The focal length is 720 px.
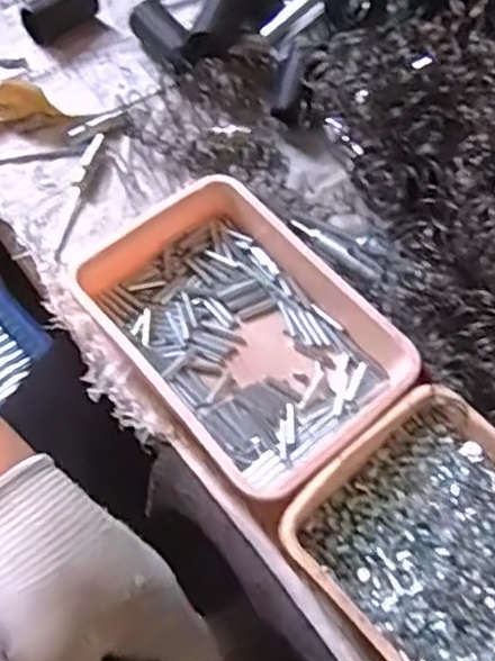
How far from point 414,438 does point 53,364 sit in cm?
32.6

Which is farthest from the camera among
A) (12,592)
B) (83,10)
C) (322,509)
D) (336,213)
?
(83,10)

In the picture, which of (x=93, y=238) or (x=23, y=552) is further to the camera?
(x=93, y=238)

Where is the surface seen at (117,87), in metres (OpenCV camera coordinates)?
(-0.106, -0.200, 0.582)

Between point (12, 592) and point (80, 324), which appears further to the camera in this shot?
point (80, 324)

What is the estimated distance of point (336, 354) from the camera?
0.48m

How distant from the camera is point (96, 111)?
1.860ft

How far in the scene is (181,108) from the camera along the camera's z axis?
57.4cm

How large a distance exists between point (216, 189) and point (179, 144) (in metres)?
0.08

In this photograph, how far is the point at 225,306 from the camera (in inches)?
19.32

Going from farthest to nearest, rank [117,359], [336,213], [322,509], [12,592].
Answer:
[336,213] > [117,359] > [322,509] > [12,592]

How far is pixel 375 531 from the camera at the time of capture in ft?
1.37

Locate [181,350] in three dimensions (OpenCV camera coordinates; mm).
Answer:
(-43, 13, 469)

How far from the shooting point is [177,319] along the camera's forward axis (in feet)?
1.58

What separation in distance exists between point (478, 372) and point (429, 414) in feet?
0.13

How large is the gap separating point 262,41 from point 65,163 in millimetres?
196

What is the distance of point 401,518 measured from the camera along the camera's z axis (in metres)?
0.42

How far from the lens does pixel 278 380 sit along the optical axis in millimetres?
467

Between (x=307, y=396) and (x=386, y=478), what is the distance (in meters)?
0.07

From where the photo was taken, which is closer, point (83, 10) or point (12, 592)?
point (12, 592)

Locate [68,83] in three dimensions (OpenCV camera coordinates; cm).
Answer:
(-14.8, -20.4, 58.5)

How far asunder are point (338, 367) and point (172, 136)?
0.753 feet

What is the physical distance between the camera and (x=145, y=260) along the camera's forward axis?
1.618 ft
